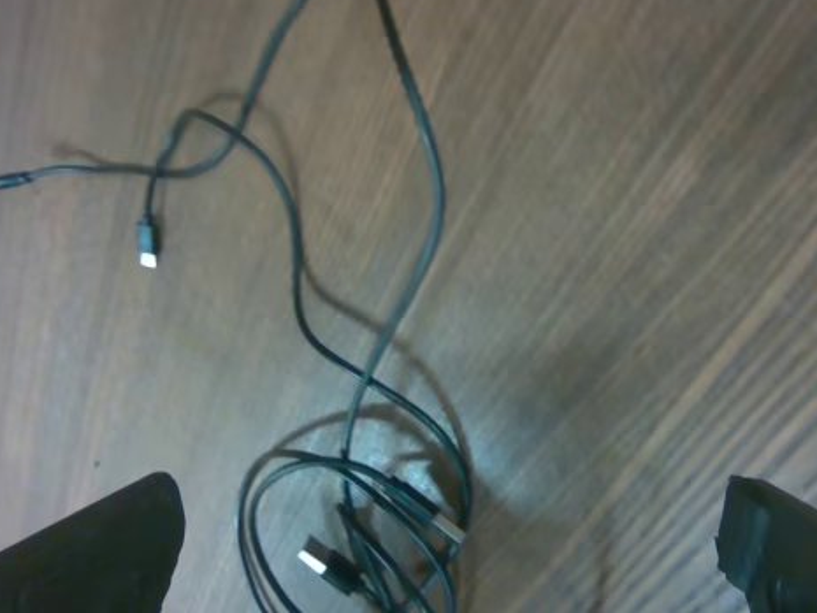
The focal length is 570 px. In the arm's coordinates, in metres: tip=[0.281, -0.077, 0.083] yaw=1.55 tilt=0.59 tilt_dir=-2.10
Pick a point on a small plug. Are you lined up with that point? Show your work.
Small plug: at (331, 566)
Where the gripper would land: (615, 368)
Error right in the image ≈ -0.113 m
Error up in the image ≈ -0.102 m
Image right, in the arm's axes = (cos(yaw), sin(yaw)) = (cos(1.55), sin(1.55)) = (0.021, 1.000)
Image up, in the arm's axes = (-sin(yaw), cos(yaw)) = (-1.000, 0.021)
Move = error right × image right + error up × image up = -0.113 × (0.021, 1.000) + (-0.102) × (-1.000, 0.021) = (0.100, -0.115) m
Target = tip + move = (0.281, -0.077) + (0.100, -0.115) = (0.381, -0.192) m
Length of the move = √(0.100² + (-0.115)²) = 0.152 m
Lined up (within 0.02 m)? 0.152 ≥ 0.02, so no
